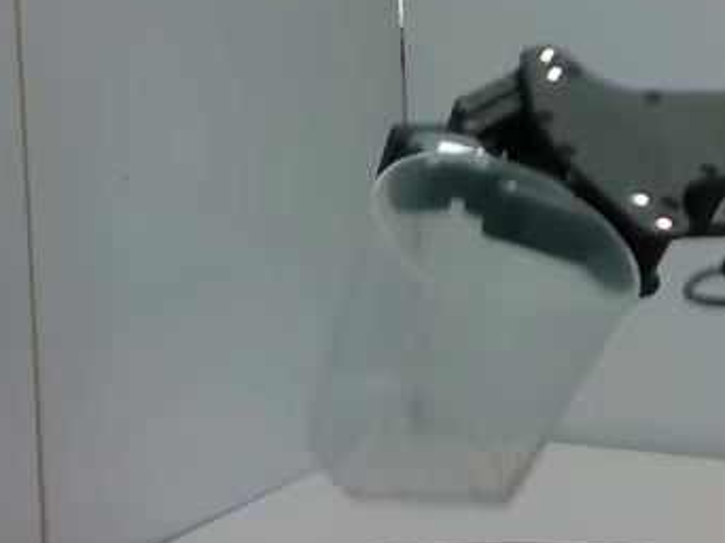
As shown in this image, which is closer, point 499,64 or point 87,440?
point 87,440

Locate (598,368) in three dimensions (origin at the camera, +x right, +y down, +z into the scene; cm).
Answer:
(16.0, 6.5, 91.0)

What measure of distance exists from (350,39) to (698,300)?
28.6 cm

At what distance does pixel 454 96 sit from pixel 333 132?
109 millimetres

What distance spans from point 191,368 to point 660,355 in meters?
0.328

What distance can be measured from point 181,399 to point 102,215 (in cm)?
12.6

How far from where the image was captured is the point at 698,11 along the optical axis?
0.841 metres

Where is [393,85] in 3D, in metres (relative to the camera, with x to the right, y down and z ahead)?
(0.023, -0.136, 0.940)

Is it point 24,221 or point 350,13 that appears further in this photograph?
point 350,13

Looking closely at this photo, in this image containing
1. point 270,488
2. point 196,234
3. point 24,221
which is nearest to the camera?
point 24,221

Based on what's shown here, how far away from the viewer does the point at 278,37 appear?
80.8 centimetres

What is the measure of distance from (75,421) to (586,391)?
39.5cm

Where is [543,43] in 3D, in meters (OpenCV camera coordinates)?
(0.124, -0.157, 0.895)

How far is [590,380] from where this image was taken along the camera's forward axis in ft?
3.005

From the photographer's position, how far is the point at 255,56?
78.8cm

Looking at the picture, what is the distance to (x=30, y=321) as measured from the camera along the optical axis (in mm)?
633

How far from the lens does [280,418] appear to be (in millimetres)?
828

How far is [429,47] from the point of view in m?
0.938

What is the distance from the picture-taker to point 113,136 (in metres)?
0.677

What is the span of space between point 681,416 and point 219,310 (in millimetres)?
325

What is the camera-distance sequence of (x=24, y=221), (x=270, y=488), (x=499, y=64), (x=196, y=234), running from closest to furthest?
(x=24, y=221) → (x=196, y=234) → (x=270, y=488) → (x=499, y=64)

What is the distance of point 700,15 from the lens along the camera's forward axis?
2.759ft
